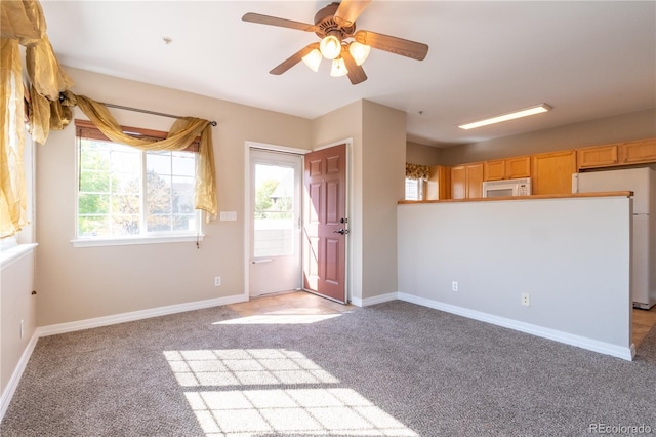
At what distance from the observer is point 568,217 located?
293cm

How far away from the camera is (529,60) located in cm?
302

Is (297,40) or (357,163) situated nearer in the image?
(297,40)

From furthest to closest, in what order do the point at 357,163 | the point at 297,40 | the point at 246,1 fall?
the point at 357,163, the point at 297,40, the point at 246,1

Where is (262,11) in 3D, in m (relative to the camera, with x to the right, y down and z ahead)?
(-0.47, -1.51, 2.34)

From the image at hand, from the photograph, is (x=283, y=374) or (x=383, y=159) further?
(x=383, y=159)

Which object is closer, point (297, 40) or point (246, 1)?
point (246, 1)

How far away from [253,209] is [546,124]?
15.5 feet

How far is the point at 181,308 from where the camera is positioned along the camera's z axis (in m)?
3.78

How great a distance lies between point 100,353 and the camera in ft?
8.70

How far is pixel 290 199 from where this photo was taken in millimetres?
4871

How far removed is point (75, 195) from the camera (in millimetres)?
3184

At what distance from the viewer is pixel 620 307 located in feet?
8.68

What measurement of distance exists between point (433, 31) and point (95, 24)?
8.66ft

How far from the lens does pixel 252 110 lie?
4.32m

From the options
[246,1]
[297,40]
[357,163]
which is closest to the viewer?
[246,1]

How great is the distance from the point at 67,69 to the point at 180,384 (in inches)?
124

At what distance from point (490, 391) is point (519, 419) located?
0.27 m

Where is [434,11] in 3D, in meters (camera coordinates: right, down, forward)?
(0.77, -1.50, 2.33)

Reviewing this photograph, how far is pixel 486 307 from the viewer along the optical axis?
11.5 feet

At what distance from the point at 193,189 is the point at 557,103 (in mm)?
4693

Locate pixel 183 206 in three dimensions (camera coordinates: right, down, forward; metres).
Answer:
(-1.72, -0.14, 3.84)

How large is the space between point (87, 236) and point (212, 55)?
2.21 m
